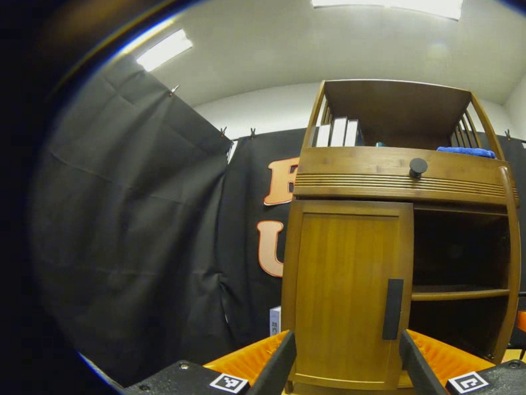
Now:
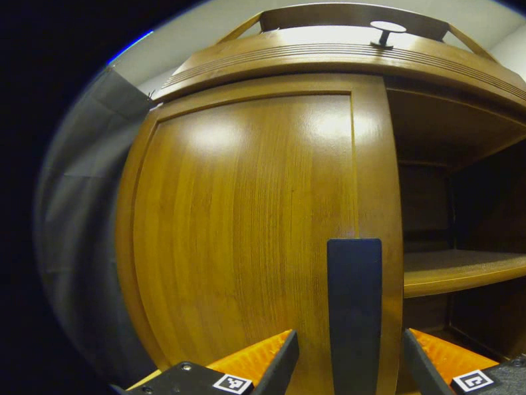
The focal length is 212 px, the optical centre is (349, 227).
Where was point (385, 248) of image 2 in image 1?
[404, 285]
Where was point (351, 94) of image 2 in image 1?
[398, 217]
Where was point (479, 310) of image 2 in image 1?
[472, 324]
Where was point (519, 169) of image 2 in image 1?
[497, 235]
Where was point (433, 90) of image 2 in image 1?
[438, 206]
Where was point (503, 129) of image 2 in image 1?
[483, 215]
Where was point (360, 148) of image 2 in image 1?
[400, 245]
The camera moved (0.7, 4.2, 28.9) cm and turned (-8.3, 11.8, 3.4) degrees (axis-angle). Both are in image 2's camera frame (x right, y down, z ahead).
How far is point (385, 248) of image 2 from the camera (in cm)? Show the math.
Match in image 1: (404, 285)
Lens distortion: too large to triangulate
Estimated depth ≈ 14.3 cm
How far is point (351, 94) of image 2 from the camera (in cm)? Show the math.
Match in image 1: (398, 217)
Lens distortion: too large to triangulate
Estimated depth ≈ 15.3 cm
